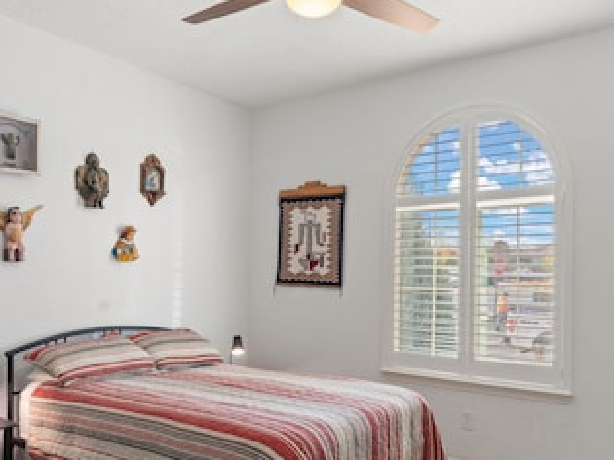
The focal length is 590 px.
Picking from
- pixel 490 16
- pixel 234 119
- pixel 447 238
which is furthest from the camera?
pixel 234 119

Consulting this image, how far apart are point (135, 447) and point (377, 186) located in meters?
2.72

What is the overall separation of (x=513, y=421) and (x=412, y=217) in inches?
63.3

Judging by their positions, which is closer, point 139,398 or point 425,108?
point 139,398

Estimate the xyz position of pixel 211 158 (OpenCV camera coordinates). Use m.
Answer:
(-0.83, -0.61, 5.21)

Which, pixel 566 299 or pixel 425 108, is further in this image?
pixel 425 108

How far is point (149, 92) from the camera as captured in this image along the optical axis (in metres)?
4.70

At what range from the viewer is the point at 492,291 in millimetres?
4067

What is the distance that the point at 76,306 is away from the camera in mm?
4089

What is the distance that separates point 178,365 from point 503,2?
3016mm

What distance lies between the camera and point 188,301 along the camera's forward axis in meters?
4.90

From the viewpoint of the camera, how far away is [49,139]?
3979 millimetres

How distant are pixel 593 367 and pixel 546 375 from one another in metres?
0.28

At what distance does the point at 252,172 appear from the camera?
18.3 feet

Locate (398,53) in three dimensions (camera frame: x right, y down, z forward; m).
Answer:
(0.64, -1.22, 4.25)

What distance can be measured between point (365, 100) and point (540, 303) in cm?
209

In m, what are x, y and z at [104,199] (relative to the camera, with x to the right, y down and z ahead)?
(-1.47, -0.21, 4.30)

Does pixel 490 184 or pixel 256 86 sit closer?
pixel 490 184

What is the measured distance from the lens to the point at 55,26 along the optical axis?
3902 mm

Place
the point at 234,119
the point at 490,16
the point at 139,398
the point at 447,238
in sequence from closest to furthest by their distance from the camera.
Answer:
the point at 139,398 → the point at 490,16 → the point at 447,238 → the point at 234,119

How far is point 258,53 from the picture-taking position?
430 cm

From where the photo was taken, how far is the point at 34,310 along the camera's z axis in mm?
3822

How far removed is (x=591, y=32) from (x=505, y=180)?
3.39 ft
